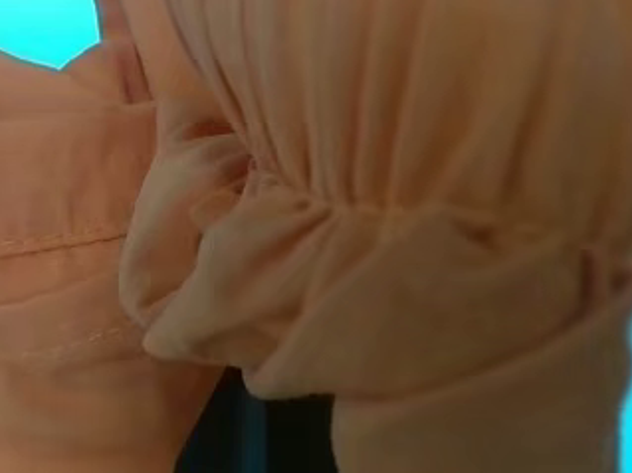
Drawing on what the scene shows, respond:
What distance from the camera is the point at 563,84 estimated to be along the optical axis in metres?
0.069

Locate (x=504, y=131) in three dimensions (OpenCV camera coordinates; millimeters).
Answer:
(16, -9, 69)

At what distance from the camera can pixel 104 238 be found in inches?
3.83

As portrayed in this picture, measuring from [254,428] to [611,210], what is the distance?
0.038 m

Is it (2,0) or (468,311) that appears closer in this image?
(468,311)

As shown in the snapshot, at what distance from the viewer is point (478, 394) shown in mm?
69

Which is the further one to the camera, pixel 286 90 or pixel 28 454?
pixel 28 454

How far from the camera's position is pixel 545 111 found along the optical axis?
0.229 feet

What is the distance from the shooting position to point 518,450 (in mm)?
70

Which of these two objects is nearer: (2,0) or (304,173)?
(304,173)

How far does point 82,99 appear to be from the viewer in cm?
10.5

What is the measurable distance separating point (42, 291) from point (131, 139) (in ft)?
0.073

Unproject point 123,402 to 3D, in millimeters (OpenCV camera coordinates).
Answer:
(-23, 20, 91)

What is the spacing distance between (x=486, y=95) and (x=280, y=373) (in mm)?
30

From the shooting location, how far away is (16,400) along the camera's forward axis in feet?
0.302

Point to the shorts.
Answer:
(415, 99)

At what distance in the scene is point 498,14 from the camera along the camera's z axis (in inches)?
2.60
